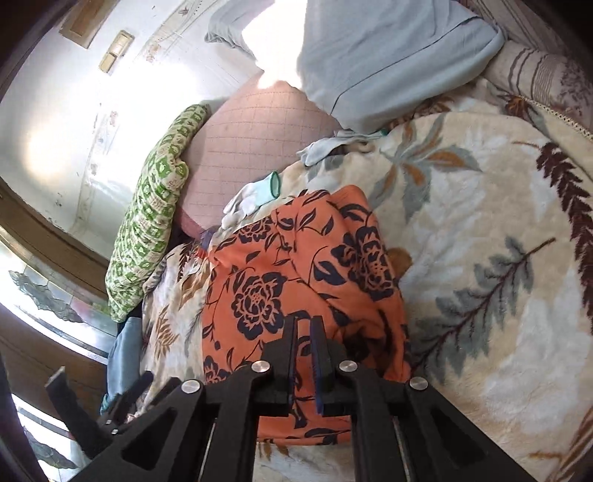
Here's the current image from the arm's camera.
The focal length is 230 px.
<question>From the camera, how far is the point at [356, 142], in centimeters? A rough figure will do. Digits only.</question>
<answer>31</answer>
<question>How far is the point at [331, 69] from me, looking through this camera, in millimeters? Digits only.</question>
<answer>213</answer>
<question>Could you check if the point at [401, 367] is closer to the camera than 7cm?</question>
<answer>nope</answer>
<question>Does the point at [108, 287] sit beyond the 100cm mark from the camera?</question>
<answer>nope</answer>
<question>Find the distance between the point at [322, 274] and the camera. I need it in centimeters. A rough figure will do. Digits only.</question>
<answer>17</answer>
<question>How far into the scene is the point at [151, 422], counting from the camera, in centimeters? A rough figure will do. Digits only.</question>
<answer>4</answer>
